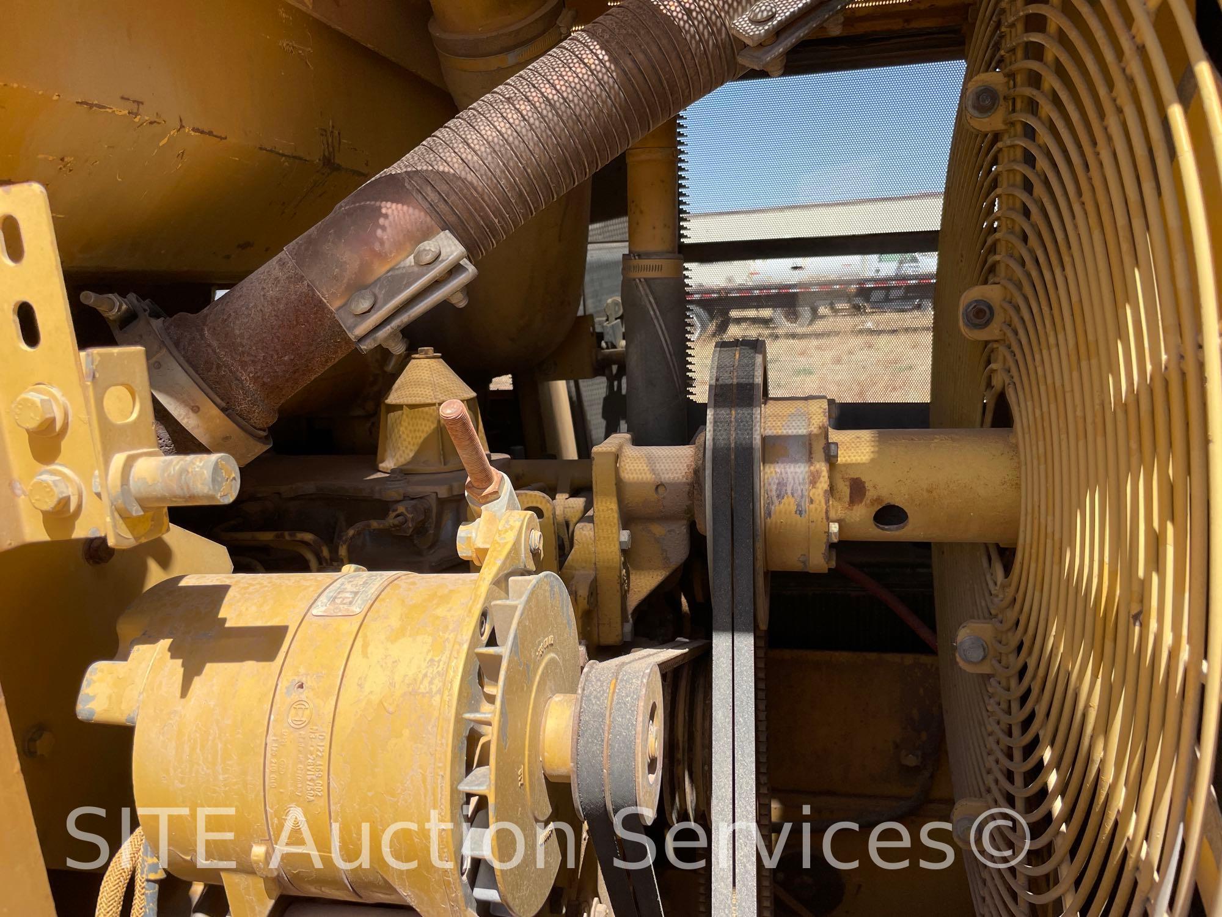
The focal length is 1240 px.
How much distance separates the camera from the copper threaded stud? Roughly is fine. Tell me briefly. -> The copper threaded stud lies at roughly 66 centimetres from the camera.
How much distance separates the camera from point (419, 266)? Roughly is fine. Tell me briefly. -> Point (419, 266) lies at roughly 75 centimetres from the camera.
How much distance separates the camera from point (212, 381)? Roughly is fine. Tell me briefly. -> Point (212, 381) lies at roughly 77 centimetres from the camera.
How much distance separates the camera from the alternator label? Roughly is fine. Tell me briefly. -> The alternator label lies at roughly 61 centimetres from the camera.
